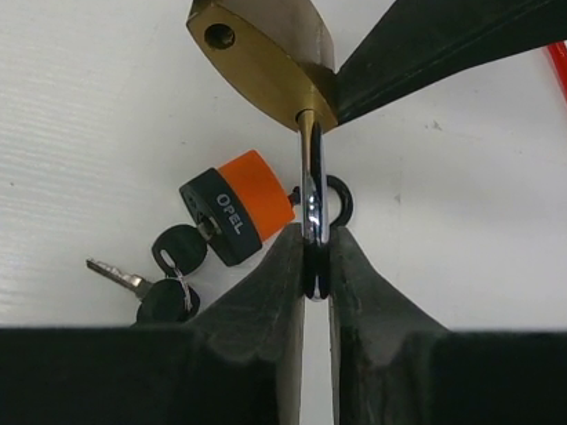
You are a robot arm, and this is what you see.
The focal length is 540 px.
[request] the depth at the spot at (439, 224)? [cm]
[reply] Approximately 33.1 cm.
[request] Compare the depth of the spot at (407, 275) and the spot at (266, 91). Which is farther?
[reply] The spot at (407, 275).
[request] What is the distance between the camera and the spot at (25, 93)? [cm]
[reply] Approximately 25.1 cm.
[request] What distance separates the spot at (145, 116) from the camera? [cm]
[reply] Approximately 27.0 cm.
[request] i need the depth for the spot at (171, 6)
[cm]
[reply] Approximately 28.6 cm.
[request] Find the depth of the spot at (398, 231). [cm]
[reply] Approximately 31.7 cm.
